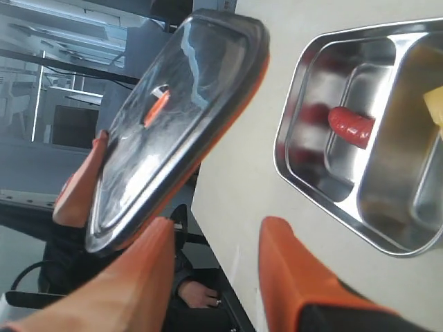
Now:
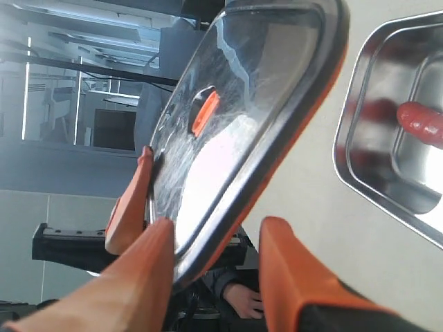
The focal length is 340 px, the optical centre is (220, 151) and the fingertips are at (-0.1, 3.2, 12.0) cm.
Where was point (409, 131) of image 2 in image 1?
[336, 132]
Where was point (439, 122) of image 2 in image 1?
[359, 124]
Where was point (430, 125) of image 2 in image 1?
[351, 127]
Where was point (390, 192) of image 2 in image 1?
[321, 186]
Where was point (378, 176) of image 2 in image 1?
[312, 172]
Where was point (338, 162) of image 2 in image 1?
[278, 158]
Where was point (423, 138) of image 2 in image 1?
[347, 138]
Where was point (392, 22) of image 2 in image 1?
[324, 35]
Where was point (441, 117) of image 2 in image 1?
[362, 121]
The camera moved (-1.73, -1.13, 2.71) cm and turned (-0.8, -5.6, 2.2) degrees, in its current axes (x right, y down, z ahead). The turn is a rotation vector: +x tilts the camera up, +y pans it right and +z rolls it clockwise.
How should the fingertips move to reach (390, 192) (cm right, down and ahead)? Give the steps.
Match in image 1: (321, 186)
Lens distortion: small
Without the rotation = (321, 186) rotated by (0.8, 5.6, -2.2) degrees = (359, 178)
Shift in x = 359 - 390 = -31 px
Pixels from centre = 359 - 220 = 139 px
Depth = (focal length · move right - pixels from centre · move ahead) / shift = (340 · (-1.73) - 139 · 2.71) / (-31) = (-588.2 - 376.69) / (-31) = -964.89 / (-31) = 31.1 cm
Right of the camera ≈ 15.4 cm
Down from the camera ≈ 3.7 cm
Offset = (right, down, depth) - fingertips = (15.4, 3.7, 31.1) - (-0.1, 3.2, 12.0) = (15.5, 0.5, 19.1) cm
Between the fingers? no
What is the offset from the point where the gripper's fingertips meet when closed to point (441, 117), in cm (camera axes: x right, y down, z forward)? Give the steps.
Match in image 1: (362, 121)
Lens distortion: small
Without the rotation = (362, 121) rotated by (0.8, 5.6, -2.2) degrees = (402, 108)
Shift in x = 402 - 441 = -39 px
Pixels from centre = 402 - 220 = 182 px
Depth = (focal length · move right - pixels from centre · move ahead) / shift = (340 · (-1.73) - 182 · 2.71) / (-39) = (-588.2 - 493.22) / (-39) = -1081.42 / (-39) = 27.7 cm
Right of the camera ≈ 17.8 cm
Down from the camera ≈ -2.7 cm
Offset = (right, down, depth) - fingertips = (17.8, -2.7, 27.7) - (-0.1, 3.2, 12.0) = (17.9, -5.9, 15.7) cm
Between the fingers? no
